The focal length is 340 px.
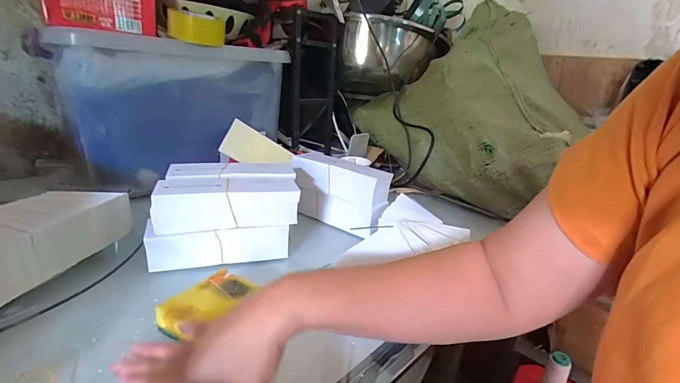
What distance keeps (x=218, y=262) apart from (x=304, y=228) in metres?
0.180

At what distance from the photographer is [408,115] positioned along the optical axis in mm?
900

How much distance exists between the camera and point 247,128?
80.7 cm

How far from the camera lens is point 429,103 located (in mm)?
890

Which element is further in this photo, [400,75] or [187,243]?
[400,75]

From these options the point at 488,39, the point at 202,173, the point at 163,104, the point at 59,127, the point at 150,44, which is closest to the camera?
the point at 202,173

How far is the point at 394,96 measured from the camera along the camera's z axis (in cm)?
98.7

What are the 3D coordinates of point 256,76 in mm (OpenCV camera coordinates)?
(-194, -267, 799)

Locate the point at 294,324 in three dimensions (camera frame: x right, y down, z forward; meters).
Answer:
(-0.035, 0.101, 0.262)

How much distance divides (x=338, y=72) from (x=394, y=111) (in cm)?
22.7

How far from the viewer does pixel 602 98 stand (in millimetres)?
982

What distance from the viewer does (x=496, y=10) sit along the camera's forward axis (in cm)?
99.9

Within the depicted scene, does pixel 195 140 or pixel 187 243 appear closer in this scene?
pixel 187 243

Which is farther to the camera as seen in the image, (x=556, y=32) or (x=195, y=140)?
(x=556, y=32)

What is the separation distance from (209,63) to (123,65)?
0.156m

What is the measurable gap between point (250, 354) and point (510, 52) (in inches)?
37.10

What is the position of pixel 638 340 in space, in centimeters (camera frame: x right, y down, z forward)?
(16.1, 8.0, 18.6)

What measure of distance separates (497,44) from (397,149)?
0.390m

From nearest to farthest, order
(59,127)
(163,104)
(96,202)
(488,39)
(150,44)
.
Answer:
1. (96,202)
2. (150,44)
3. (163,104)
4. (59,127)
5. (488,39)

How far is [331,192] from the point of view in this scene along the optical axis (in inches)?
26.30

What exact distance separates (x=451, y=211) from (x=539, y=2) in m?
0.730

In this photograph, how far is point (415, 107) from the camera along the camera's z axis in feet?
2.963

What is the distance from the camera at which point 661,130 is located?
193 millimetres
